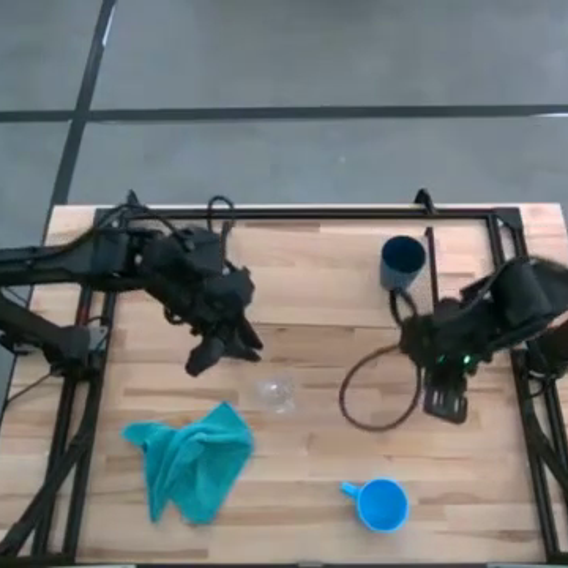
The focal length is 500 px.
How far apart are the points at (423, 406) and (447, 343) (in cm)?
12.8
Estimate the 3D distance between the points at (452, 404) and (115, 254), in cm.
45.9
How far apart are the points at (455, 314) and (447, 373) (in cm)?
15.2
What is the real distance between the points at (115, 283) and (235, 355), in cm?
20.3
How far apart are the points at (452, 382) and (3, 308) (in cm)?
65.9
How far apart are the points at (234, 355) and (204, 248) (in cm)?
18.4
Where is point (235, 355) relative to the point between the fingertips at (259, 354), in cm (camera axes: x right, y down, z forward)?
-3.2, -0.1, -2.4
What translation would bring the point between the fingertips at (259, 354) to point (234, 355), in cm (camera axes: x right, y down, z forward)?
-3.4, -0.1, -2.5
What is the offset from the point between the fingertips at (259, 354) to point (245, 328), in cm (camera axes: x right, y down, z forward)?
-2.0, -3.8, -0.9
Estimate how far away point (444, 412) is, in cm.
63.7
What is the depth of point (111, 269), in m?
0.598
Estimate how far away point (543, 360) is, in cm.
89.3
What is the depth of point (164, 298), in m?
0.663
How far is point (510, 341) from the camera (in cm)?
54.9
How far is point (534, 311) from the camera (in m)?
0.525
